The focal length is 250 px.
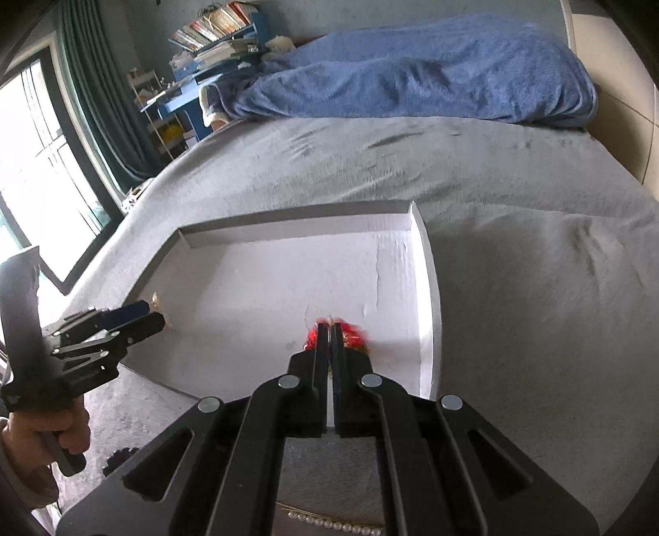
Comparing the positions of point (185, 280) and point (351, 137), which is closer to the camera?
point (185, 280)

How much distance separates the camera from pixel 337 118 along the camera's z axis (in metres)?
0.668

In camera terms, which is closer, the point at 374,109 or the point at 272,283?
the point at 272,283

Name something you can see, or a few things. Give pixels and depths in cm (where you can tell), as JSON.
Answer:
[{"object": "pearl strand", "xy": [330, 523]}, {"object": "red bead hairpin", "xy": [354, 336]}, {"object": "grey bedcover", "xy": [536, 288], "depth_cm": 16.0}]

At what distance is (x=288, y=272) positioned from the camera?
237mm

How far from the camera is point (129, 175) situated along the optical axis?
138.0 centimetres

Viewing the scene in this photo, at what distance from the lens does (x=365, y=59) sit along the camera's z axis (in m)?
0.655

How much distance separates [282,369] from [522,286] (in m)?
0.204

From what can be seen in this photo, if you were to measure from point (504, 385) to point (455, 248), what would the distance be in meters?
0.132

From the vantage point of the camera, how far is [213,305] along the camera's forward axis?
0.756 ft

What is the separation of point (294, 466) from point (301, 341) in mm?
93

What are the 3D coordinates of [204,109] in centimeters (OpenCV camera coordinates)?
(-48.0, -63.0, 76.2)

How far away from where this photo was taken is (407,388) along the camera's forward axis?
142 mm

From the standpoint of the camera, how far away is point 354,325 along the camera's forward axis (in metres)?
0.184

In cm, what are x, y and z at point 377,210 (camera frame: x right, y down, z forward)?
(4.7, -5.6, 22.8)

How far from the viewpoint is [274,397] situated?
0.069 meters

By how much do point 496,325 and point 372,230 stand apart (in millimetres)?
143
